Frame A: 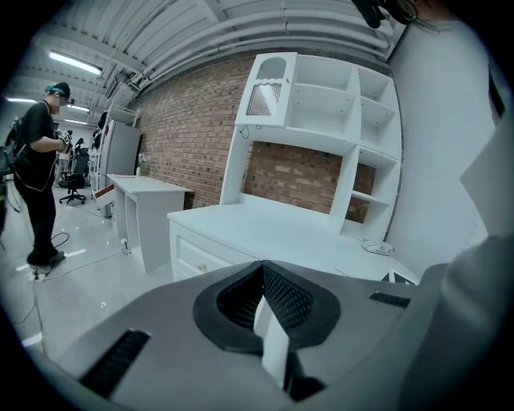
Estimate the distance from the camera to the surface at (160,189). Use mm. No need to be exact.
818 millimeters.
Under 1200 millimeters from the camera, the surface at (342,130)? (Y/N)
Y.
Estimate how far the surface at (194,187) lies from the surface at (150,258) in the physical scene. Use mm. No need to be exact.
789 millimeters.
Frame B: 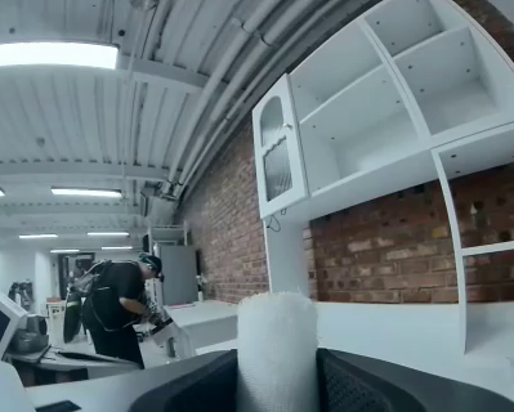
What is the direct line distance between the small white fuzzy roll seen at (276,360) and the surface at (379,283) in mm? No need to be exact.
811 millimeters.
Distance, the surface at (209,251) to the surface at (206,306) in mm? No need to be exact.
785 millimeters.
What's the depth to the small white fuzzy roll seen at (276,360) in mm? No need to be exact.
71 millimeters.
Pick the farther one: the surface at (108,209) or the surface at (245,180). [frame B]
The surface at (108,209).
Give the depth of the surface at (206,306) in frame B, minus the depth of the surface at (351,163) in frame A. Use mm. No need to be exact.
1099 millimeters.
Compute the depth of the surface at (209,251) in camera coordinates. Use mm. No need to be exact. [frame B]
2327 millimeters.
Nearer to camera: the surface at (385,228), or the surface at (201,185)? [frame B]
The surface at (385,228).
